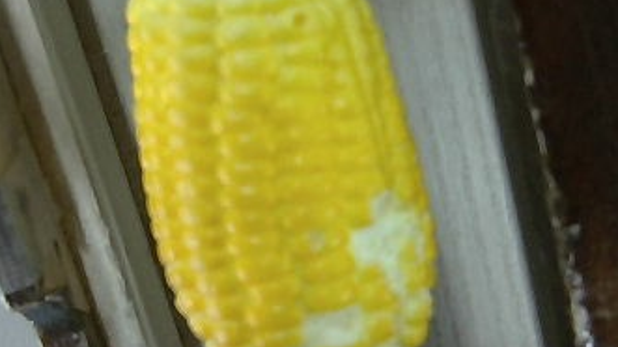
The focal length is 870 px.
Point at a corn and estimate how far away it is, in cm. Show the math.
Position in the image: (282, 180)
Endpoints: (144, 171), (401, 108)
Size in pixels = sqrt((401 - 144)^2 + (171 - 108)^2) = 265 px
True size: about 4.0 cm
Distance from the camera = focal length * true size / size in pixels = 870 * 4.0 / 265 = 13.1 cm
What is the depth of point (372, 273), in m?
0.124
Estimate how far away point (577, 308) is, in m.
0.147
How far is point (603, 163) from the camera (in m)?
0.141
